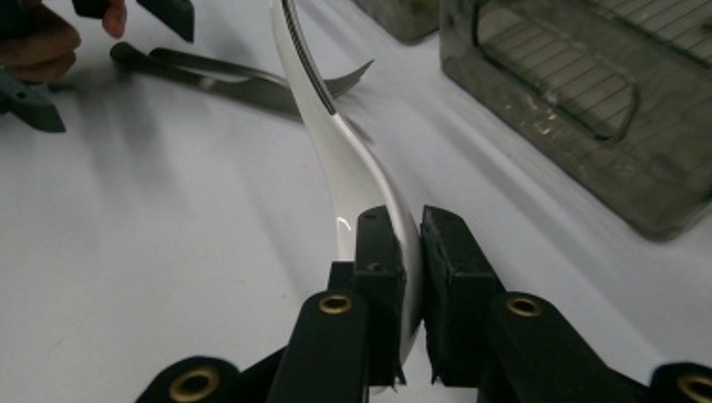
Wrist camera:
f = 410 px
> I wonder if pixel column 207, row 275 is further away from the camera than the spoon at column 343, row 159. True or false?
true
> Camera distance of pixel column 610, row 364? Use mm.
about 140 mm
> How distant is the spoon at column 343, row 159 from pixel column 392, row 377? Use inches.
about 2.8 in
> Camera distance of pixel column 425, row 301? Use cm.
about 8.9 cm
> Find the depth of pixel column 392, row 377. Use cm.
about 7.5 cm
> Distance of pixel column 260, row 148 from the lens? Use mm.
about 236 mm
